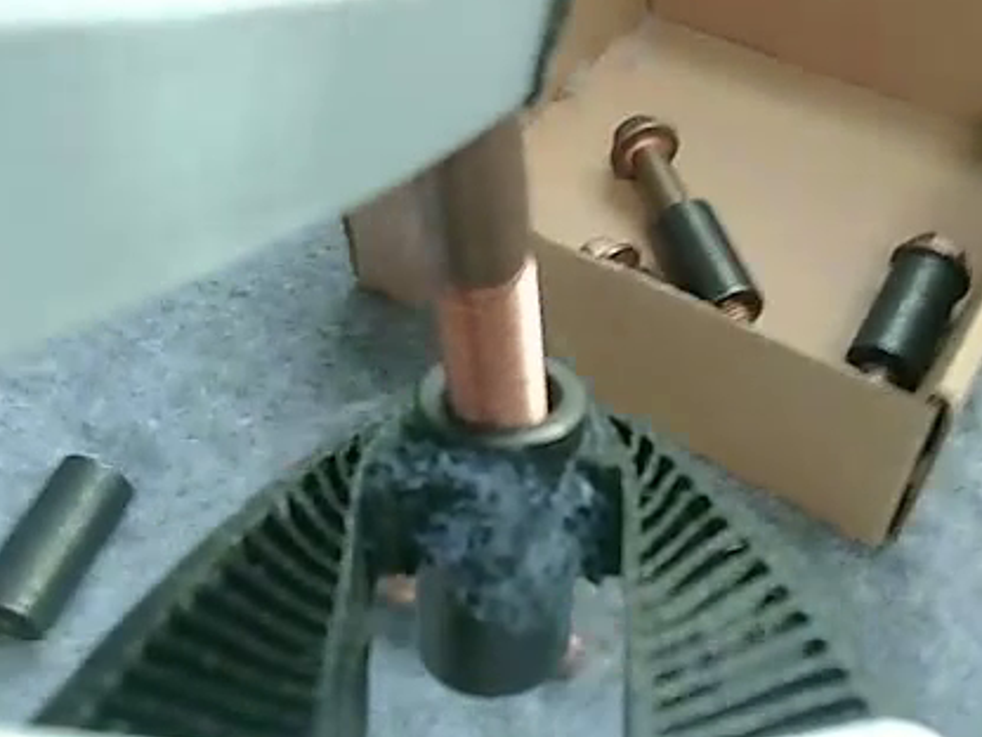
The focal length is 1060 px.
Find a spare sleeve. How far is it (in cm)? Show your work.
Position in the image: (50, 544)
Opposite edges: (17, 523), (87, 572)
Size in the image = sqrt((87 - 17)^2 + (572 - 523)^2) = 85 px
Physical size ≈ 1.9 cm
Depth = focal length * physical size / size in the image = 1060 * 1.9 / 85 = 23.7 cm
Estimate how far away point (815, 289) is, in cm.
28.9
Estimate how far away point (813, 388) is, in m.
0.21
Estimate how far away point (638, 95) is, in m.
0.35
